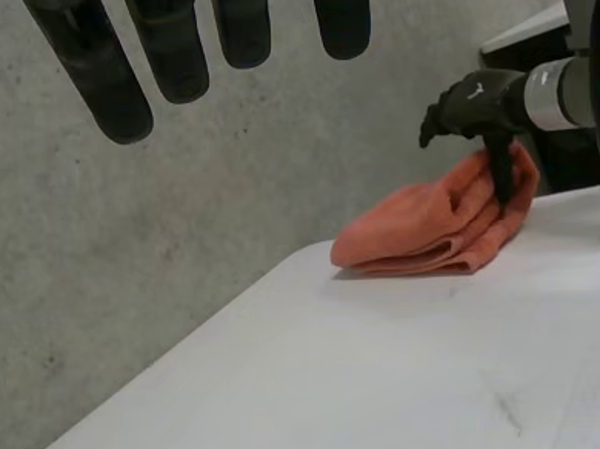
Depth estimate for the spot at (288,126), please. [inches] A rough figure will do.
41 inches.

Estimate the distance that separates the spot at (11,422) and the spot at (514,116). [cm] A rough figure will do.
60 centimetres.

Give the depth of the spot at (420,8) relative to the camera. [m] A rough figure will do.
1.47 metres.

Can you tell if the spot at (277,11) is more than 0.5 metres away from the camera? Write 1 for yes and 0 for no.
1

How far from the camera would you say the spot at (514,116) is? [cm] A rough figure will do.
58 centimetres.

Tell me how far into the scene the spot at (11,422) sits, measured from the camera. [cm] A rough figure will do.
65 centimetres.

